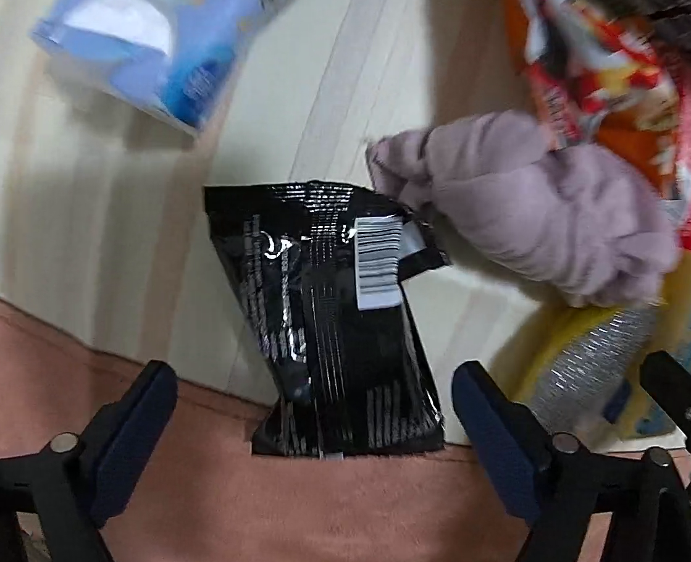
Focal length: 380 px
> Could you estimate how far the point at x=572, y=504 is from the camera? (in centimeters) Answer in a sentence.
The camera sees the point at x=572, y=504 at a depth of 5.2 centimeters.
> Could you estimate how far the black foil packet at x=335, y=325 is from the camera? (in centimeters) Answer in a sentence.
The camera sees the black foil packet at x=335, y=325 at a depth of 11.1 centimeters.
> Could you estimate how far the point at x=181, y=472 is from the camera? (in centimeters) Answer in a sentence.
The camera sees the point at x=181, y=472 at a depth of 13.4 centimeters.
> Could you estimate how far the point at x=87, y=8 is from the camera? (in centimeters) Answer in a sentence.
The camera sees the point at x=87, y=8 at a depth of 5.6 centimeters.
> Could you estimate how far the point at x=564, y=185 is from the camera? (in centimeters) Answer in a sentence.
The camera sees the point at x=564, y=185 at a depth of 9.7 centimeters.
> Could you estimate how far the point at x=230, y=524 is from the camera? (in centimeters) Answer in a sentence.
The camera sees the point at x=230, y=524 at a depth of 14.7 centimeters.
